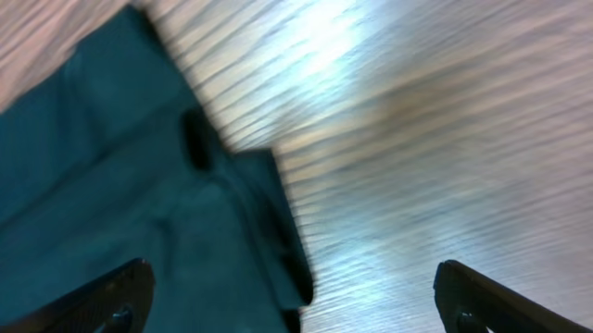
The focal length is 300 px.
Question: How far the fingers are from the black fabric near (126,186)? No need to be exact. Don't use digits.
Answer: sixteen centimetres

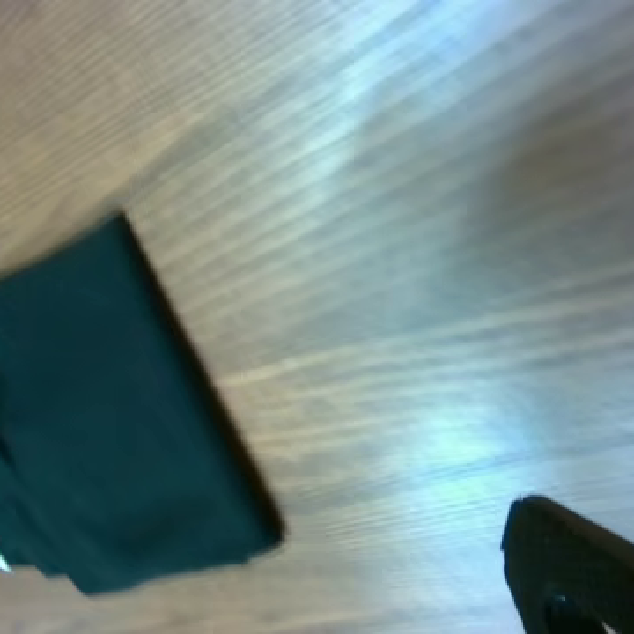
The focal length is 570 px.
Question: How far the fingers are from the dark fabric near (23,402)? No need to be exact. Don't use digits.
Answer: thirty-one centimetres

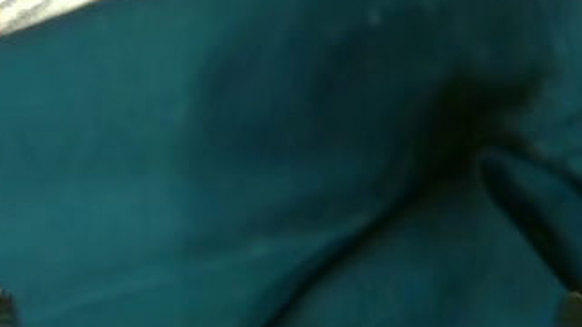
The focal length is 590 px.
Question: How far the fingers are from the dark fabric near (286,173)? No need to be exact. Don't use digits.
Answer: eleven centimetres

